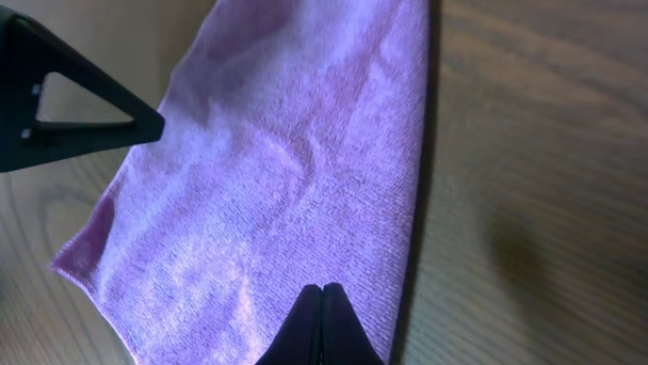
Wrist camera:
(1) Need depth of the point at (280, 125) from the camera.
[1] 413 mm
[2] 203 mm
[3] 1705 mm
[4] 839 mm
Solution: [2]
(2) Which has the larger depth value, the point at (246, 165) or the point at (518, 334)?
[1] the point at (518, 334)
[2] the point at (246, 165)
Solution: [2]
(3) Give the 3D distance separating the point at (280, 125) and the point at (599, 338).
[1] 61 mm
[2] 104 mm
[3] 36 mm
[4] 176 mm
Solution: [4]
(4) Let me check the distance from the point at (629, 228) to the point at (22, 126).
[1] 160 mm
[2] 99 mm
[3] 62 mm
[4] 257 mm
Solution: [4]
